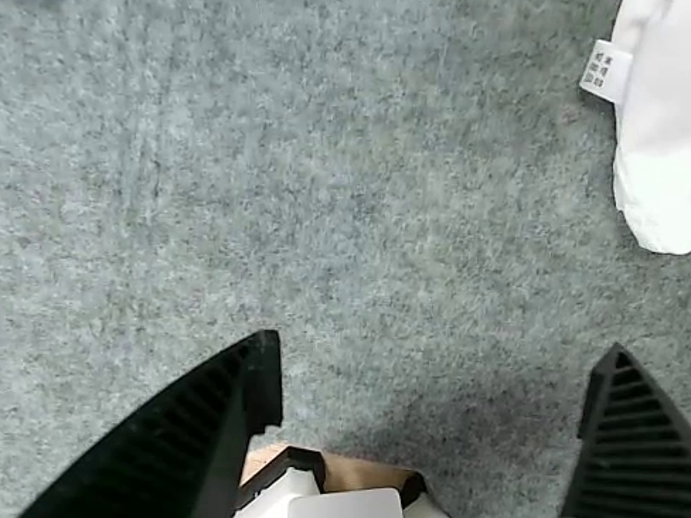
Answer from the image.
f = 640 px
In this image, the depth of point <312, 234> is roughly 22 cm.
The picture puts point <189, 446> at a depth of 9 cm.
Measured in 3D, the distance from point <29, 13> to point <296, 31> is 8 cm.
Of the pair point <296, 31> and point <282, 483>, the one farther out is point <282, 483>.
